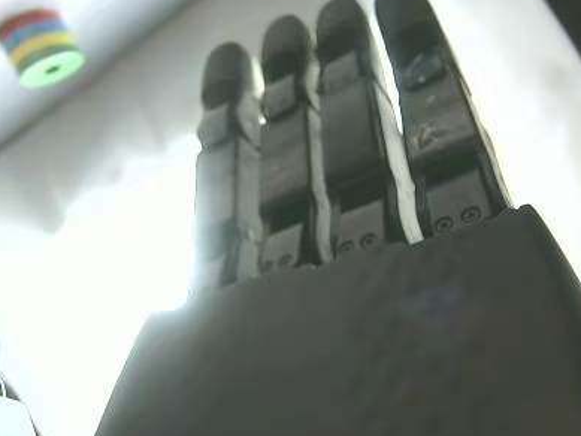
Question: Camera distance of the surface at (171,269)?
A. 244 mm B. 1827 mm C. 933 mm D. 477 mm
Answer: D

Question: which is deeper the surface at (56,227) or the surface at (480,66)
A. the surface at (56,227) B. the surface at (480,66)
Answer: A

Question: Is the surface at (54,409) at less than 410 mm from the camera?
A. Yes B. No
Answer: B

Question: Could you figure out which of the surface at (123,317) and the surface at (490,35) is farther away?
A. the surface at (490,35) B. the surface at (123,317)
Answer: B

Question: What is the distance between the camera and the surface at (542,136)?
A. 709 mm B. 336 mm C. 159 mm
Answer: B

